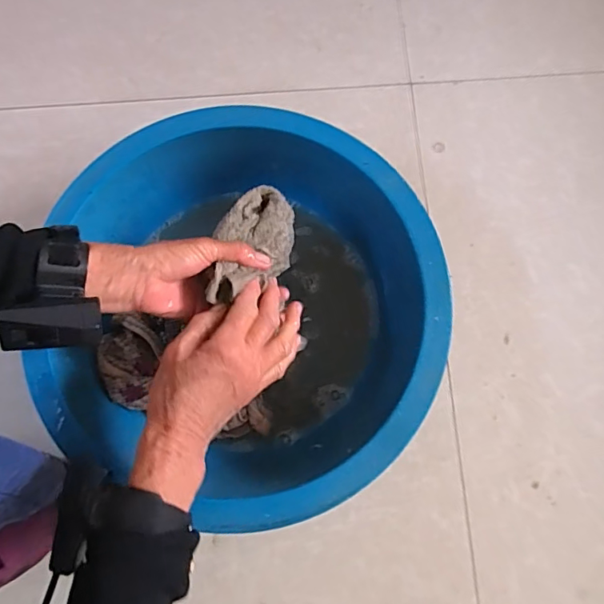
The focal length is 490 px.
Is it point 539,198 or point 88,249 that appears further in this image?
point 539,198

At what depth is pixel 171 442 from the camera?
14.17 inches

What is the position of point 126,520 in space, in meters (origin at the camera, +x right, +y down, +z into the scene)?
(-0.115, 0.141, 0.328)

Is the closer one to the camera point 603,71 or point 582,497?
point 582,497

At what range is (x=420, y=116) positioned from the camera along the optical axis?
621 mm

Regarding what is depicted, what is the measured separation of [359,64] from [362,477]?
50.1 centimetres

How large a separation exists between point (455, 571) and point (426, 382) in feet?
0.709

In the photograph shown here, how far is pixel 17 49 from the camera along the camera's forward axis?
2.145 ft

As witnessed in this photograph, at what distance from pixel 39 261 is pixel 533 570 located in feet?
1.775

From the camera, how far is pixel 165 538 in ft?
1.088

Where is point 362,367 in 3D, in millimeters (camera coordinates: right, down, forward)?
(63, 68, 532)

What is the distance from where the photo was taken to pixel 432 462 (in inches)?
21.18

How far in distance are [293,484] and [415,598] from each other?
20.1cm

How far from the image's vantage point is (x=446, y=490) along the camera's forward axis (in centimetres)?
53.7

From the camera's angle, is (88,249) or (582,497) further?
(582,497)

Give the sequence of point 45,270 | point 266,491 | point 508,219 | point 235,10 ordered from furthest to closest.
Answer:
point 235,10, point 508,219, point 266,491, point 45,270

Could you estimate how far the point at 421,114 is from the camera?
2.036ft

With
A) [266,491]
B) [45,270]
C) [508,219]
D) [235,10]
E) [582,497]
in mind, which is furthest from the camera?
[235,10]

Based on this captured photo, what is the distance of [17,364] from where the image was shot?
22.59 inches

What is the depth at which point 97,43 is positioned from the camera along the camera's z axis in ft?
2.148

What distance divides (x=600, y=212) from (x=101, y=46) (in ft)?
2.233

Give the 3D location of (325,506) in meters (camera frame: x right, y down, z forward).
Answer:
(0.018, 0.167, 0.424)

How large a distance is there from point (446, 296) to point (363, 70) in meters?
0.345
